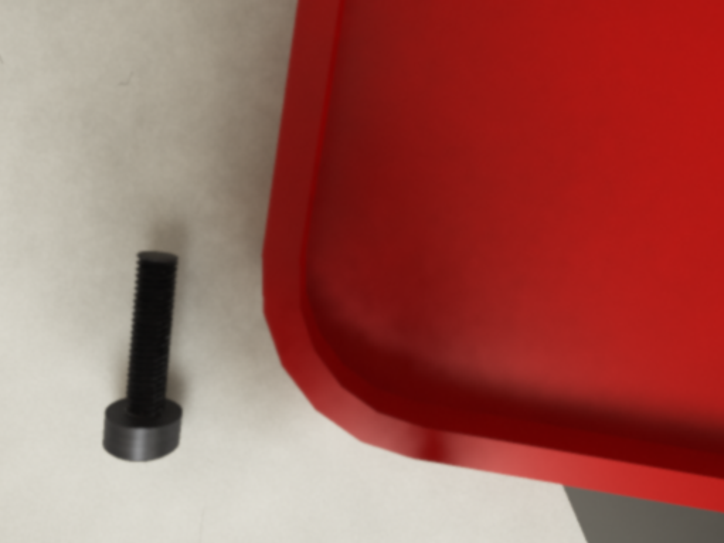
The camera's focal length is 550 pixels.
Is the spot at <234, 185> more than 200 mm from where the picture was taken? No
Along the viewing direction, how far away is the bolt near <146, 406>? 109 mm
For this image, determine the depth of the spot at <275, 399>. 120 mm
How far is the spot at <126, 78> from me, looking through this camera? 108 mm
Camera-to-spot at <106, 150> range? 110 mm
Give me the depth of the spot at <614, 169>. 107 mm
